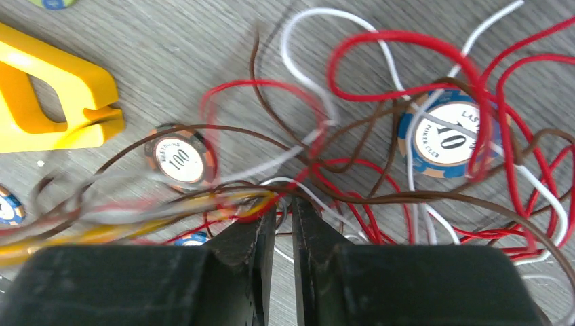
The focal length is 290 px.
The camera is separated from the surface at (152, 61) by 13 centimetres.
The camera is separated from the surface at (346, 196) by 14 centimetres.
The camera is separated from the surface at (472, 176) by 12 centimetres.
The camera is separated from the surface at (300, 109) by 13 centimetres.
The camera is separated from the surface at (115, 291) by 3 centimetres.
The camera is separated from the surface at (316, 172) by 14 centimetres.
